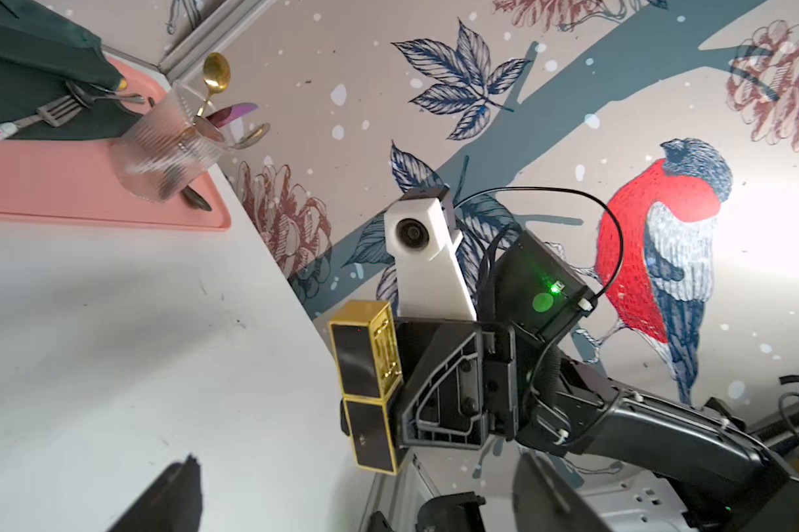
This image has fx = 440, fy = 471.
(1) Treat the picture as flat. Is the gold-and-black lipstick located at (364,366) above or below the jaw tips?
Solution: above
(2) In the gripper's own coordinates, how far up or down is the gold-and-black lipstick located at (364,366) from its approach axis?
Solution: 2.1 in down
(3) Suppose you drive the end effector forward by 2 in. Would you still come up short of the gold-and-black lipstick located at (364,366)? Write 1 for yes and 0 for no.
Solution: 1
